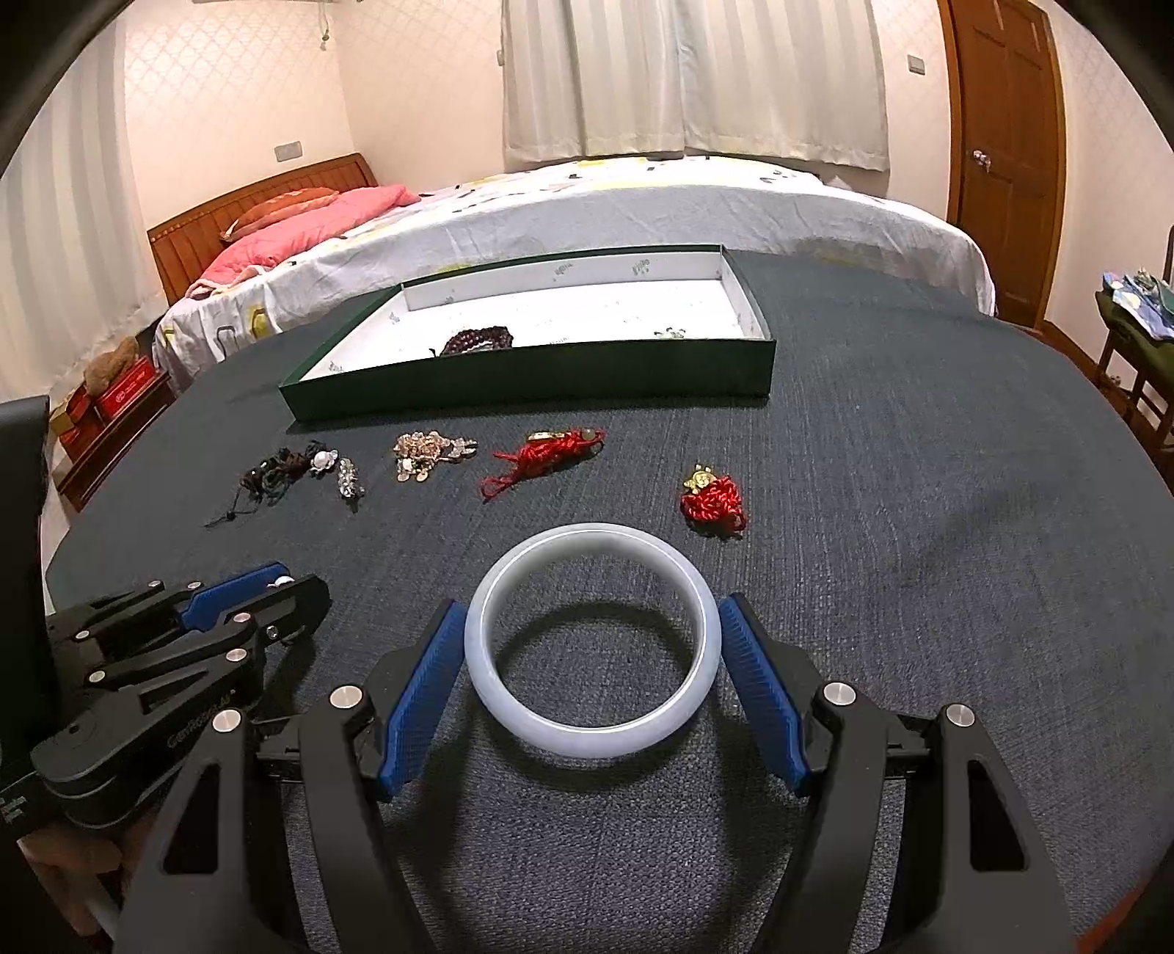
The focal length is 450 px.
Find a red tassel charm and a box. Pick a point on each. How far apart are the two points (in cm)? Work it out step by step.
Red tassel charm: at (711, 501), depth ~ 16.7 cm
Box: at (658, 319), depth ~ 31.4 cm
Difference across the image ~ 13.1 cm
Depth difference = 31.4 - 16.7 = 14.7 cm
Distance = sqrt(difference across the image**2 + depth difference**2) = sqrt(13.1**2 + 14.7**2) = 19.7 cm
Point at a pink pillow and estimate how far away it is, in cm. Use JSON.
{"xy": [263, 249], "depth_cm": 90.7}
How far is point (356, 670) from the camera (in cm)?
14.1
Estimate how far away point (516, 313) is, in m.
0.36
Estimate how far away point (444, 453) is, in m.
0.23
